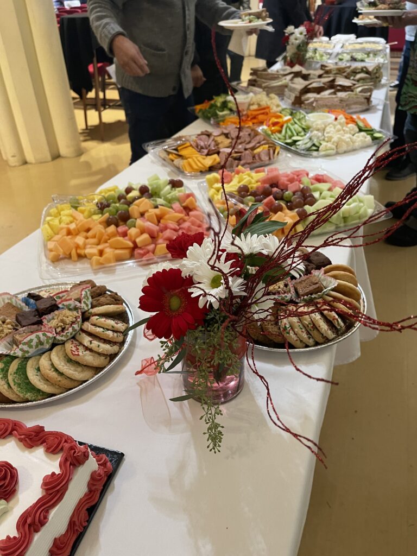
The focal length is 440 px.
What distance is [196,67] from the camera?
270 centimetres

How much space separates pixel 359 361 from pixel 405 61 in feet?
7.87

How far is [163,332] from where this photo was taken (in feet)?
2.27

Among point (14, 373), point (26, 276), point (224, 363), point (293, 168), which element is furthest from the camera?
point (293, 168)

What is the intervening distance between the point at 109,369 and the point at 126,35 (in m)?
1.64

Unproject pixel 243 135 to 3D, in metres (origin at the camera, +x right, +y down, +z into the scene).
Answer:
(0.17, -0.70, 2.13)

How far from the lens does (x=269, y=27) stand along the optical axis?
2477mm

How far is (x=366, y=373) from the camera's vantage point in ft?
6.28

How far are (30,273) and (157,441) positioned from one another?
0.75m

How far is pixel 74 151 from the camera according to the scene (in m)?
4.36

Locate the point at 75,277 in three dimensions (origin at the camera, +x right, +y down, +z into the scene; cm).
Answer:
(-40, 0, 132)

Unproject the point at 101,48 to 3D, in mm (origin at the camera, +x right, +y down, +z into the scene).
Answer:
(-1119, -2400, 4547)

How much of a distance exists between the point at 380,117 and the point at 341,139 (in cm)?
59

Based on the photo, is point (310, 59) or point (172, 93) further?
point (310, 59)

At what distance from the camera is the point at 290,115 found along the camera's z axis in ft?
7.94

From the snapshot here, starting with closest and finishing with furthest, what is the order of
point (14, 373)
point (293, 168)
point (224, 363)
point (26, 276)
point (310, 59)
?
point (224, 363), point (14, 373), point (26, 276), point (293, 168), point (310, 59)

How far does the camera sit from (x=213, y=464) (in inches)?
30.9

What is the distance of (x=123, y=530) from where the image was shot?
70 cm

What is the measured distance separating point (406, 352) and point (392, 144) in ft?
5.29

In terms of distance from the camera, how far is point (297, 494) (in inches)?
28.8

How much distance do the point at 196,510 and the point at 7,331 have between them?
531 mm

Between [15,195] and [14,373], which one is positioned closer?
[14,373]

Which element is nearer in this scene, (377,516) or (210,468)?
(210,468)
